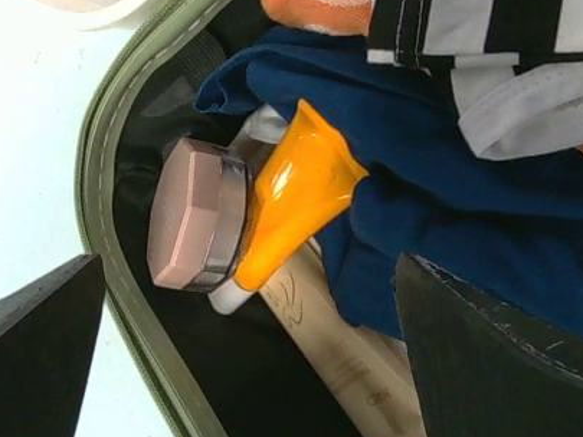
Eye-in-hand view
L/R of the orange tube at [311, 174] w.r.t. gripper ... Right
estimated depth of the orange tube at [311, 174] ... 224 millimetres
